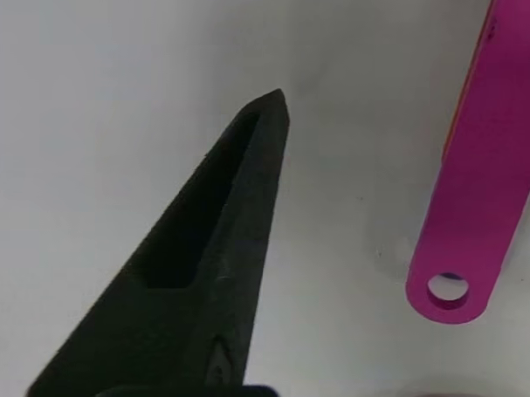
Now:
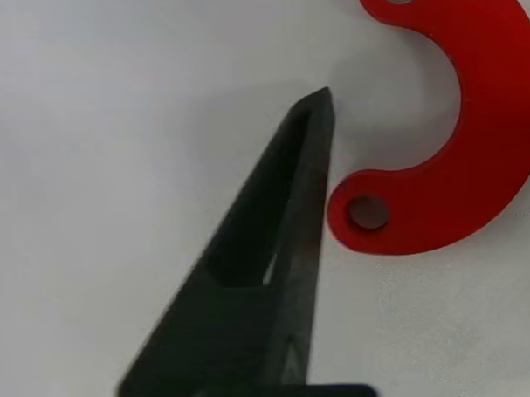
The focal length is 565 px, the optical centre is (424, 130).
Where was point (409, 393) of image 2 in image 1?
out of view
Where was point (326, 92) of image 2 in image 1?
on the gripper
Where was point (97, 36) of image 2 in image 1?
out of view
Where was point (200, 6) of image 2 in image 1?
out of view
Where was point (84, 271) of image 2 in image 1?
out of view
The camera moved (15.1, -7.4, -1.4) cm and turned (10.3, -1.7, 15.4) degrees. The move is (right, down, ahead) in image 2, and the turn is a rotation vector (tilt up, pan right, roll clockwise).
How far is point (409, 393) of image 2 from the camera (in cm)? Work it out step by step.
Same point in image 1: out of view, so can't triangulate
Depth by eye ~ 13.2 cm
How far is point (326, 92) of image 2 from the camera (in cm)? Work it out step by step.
Same point in image 1: it moves with the camera, so can't triangulate
Depth by eye ~ 11.7 cm
